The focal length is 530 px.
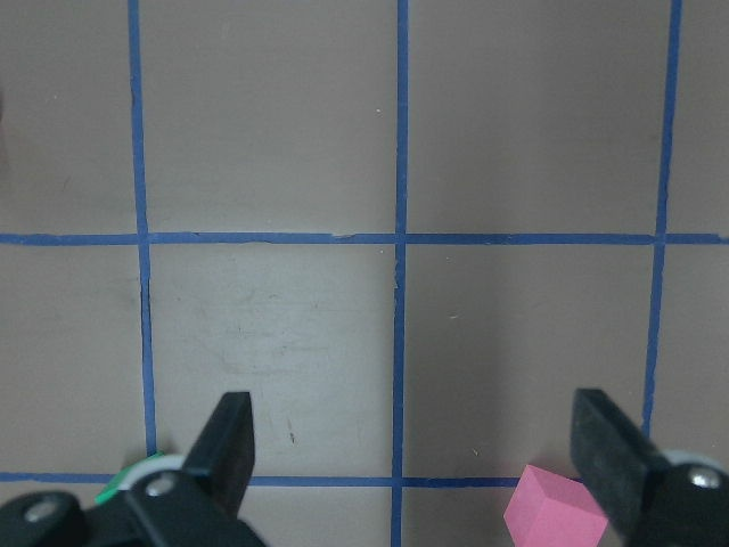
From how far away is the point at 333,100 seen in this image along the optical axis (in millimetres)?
476

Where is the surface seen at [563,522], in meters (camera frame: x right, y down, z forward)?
(0.165, 0.218, 0.463)

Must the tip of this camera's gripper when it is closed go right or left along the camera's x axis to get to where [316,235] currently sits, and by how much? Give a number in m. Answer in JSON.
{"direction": "left", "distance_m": 0.064}

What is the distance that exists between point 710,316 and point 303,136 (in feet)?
1.36

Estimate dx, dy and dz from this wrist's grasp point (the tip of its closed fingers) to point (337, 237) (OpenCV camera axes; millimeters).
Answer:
(-45, -70, 331)

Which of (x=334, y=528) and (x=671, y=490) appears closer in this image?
(x=671, y=490)

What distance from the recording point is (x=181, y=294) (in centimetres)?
49.7

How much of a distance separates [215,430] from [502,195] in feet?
1.34

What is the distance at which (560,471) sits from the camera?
1.697 feet

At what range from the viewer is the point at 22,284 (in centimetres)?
49.7

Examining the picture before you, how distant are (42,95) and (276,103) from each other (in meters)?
0.21

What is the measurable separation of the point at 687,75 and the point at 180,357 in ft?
1.74

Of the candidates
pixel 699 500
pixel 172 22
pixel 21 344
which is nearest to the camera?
pixel 699 500

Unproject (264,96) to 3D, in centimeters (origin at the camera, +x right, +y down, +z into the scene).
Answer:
(-9.7, -15.7, 47.5)

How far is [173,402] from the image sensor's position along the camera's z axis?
51.0cm

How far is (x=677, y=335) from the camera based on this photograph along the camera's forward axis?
0.50 metres

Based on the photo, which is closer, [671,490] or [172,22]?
[671,490]

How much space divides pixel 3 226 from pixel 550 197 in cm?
50.4

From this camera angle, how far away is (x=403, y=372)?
0.51 metres

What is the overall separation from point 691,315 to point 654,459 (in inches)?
18.08

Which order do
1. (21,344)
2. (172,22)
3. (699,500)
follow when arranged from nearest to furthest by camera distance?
1. (699,500)
2. (172,22)
3. (21,344)

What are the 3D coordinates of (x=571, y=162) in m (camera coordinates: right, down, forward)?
(0.179, -0.099, 0.482)

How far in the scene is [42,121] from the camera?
479mm

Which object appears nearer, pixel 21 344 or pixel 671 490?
pixel 671 490

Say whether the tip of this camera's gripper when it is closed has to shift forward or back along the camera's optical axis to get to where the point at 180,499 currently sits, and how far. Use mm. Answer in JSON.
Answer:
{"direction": "back", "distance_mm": 64}

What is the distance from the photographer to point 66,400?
510 mm

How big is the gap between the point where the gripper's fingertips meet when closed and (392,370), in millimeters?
351
